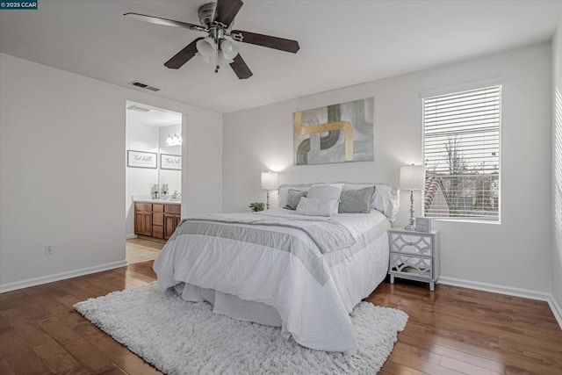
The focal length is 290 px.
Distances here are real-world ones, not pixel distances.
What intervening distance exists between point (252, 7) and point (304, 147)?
240 centimetres

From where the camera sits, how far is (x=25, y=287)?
124 inches

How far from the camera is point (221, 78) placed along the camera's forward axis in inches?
149

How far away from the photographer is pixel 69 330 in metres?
2.18

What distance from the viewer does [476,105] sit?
3240mm

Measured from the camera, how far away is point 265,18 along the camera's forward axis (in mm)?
2438

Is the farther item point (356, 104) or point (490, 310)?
point (356, 104)

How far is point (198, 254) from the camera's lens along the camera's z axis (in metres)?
2.53

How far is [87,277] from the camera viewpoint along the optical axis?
3512 mm

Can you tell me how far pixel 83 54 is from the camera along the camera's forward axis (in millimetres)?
3086

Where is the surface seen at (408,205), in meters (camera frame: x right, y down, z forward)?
(1.59, 0.22, 3.60)

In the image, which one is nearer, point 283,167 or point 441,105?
point 441,105

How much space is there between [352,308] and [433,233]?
1357 mm

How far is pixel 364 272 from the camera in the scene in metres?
2.60

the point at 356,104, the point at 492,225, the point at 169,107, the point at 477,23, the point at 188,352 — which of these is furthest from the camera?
the point at 169,107

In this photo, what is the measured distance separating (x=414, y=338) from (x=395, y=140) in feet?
7.86

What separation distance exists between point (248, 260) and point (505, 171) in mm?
2812

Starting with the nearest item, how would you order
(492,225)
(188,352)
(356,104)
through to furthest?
(188,352)
(492,225)
(356,104)

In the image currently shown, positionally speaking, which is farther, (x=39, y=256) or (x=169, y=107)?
(x=169, y=107)

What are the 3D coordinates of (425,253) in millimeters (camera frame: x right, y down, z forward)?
(1541, 702, 3084)

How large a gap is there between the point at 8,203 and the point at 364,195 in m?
3.94

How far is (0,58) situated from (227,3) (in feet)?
9.44

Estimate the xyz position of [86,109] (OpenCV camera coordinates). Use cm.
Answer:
(-251, -101, 373)
